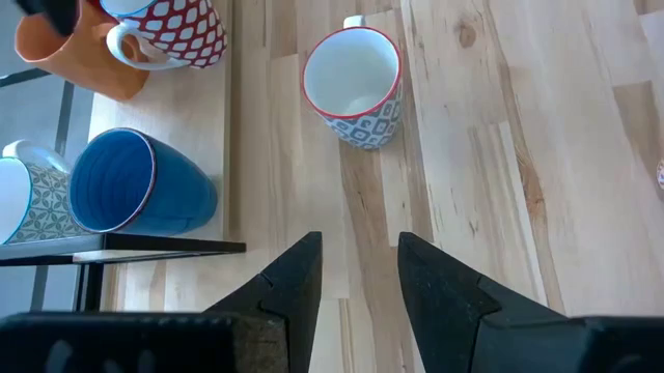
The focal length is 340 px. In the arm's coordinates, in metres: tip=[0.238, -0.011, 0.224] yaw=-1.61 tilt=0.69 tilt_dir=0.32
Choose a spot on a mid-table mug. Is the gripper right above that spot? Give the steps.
Mid-table mug: at (351, 74)
Where the gripper would land: (413, 275)
Error right in the picture ≈ -0.043 m
Error up in the picture ≈ 0.191 m
Picture right, in the arm's axes = (cos(yaw), sin(yaw)) = (cos(-1.61), sin(-1.61)) = (-0.039, -0.999)
Picture up, in the arm's axes = (-sin(yaw), cos(yaw)) = (0.999, -0.039)
Move = error right × picture right + error up × picture up = -0.043 × (-0.039, -0.999) + 0.191 × (0.999, -0.039) = (0.192, 0.036) m
Target = tip + move = (0.238, -0.011) + (0.192, 0.036) = (0.430, 0.025) m
Length of the move = √(0.192² + 0.036²) = 0.195 m
Lined up (within 0.02 m)? 0.195 ≥ 0.02, so no
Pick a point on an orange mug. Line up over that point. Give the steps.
Orange mug: at (73, 56)
Where the gripper would land: (413, 275)
Error right in the picture ≈ -0.310 m
Error up in the picture ≈ 0.212 m
Picture right, in the arm's axes = (cos(yaw), sin(yaw)) = (cos(-1.61), sin(-1.61)) = (-0.039, -0.999)
Picture up, in the arm's axes = (-sin(yaw), cos(yaw)) = (0.999, -0.039)
Move = error right × picture right + error up × picture up = -0.310 × (-0.039, -0.999) + 0.212 × (0.999, -0.039) = (0.224, 0.301) m
Target = tip + move = (0.238, -0.011) + (0.224, 0.301) = (0.462, 0.290) m
Length of the move = √(0.224² + 0.301²) = 0.375 m
Lined up already (within 0.02 m)? 0.375 ≥ 0.02, so no
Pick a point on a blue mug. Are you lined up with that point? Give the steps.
Blue mug: at (146, 205)
Where the gripper would land: (413, 275)
Error right in the picture ≈ -0.182 m
Error up in the picture ≈ 0.048 m
Picture right, in the arm's axes = (cos(yaw), sin(yaw)) = (cos(-1.61), sin(-1.61)) = (-0.039, -0.999)
Picture up, in the arm's axes = (-sin(yaw), cos(yaw)) = (0.999, -0.039)
Move = error right × picture right + error up × picture up = -0.182 × (-0.039, -0.999) + 0.048 × (0.999, -0.039) = (0.055, 0.180) m
Target = tip + move = (0.238, -0.011) + (0.055, 0.180) = (0.293, 0.169) m
Length of the move = √(0.055² + 0.180²) = 0.188 m
Lined up (within 0.02 m)? 0.188 ≥ 0.02, so no
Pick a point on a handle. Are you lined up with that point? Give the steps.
Handle: at (24, 150)
Where the gripper would land: (413, 275)
Error right in the picture ≈ -0.339 m
Error up in the picture ≈ 0.113 m
Picture right, in the arm's axes = (cos(yaw), sin(yaw)) = (cos(-1.61), sin(-1.61)) = (-0.039, -0.999)
Picture up, in the arm's axes = (-sin(yaw), cos(yaw)) = (0.999, -0.039)
Move = error right × picture right + error up × picture up = -0.339 × (-0.039, -0.999) + 0.113 × (0.999, -0.039) = (0.126, 0.334) m
Target = tip + move = (0.238, -0.011) + (0.126, 0.334) = (0.364, 0.323) m
Length of the move = √(0.126² + 0.334²) = 0.357 m
Lined up (within 0.02 m)? 0.357 ≥ 0.02, so no
